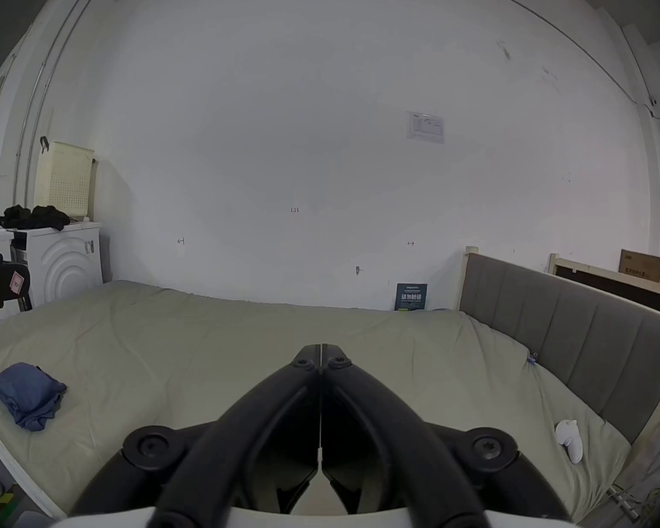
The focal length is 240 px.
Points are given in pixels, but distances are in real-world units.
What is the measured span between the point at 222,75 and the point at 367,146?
937 millimetres

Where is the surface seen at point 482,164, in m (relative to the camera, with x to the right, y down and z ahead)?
(0.882, -0.554, 1.147)

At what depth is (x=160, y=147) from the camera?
1.078 metres

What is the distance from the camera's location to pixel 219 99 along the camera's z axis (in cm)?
104.4

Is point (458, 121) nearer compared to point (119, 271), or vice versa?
point (458, 121)

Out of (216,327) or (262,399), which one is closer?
(262,399)

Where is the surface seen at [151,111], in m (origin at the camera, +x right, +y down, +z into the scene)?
(-1.100, -0.919, 1.026)

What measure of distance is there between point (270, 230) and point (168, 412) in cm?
93.8

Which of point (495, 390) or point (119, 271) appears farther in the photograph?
point (119, 271)

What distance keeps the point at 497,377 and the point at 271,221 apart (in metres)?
1.137

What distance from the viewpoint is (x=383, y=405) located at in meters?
0.068

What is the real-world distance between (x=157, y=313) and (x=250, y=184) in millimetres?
756

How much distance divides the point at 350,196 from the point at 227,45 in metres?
1.213

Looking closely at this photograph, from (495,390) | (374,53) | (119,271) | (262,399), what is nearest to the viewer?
(262,399)

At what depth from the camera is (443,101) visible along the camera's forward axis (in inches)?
42.44

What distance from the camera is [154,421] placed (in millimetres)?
353

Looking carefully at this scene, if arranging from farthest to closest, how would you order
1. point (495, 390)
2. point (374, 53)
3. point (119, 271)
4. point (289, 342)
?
point (119, 271) > point (374, 53) > point (289, 342) > point (495, 390)

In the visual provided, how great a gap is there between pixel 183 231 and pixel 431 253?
1356mm

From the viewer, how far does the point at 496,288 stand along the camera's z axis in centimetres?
88.0

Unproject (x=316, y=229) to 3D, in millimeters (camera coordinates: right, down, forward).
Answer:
(-69, -169, 1192)

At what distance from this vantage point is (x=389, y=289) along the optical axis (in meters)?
1.259

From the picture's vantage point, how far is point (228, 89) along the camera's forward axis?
1035 millimetres

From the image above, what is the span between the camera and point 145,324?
720mm
